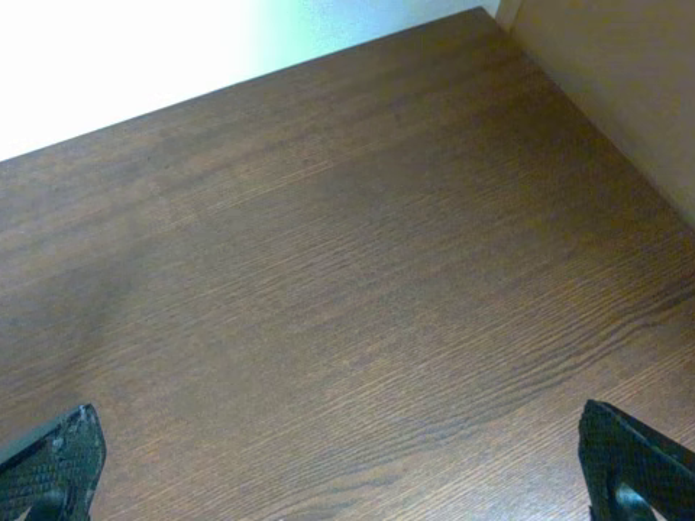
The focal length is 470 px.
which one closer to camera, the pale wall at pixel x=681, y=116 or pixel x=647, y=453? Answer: Pixel x=647, y=453 is nearer the lens.
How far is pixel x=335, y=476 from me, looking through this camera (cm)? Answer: Depth: 34.3 centimetres.
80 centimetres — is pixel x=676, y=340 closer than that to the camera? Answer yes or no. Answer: Yes.
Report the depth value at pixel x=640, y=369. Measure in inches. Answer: I'd say 15.6 inches.
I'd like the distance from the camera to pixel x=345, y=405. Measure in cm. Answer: Close to 36.6 centimetres.
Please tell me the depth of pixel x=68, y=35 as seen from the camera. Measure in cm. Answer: It's 38.1 centimetres away.
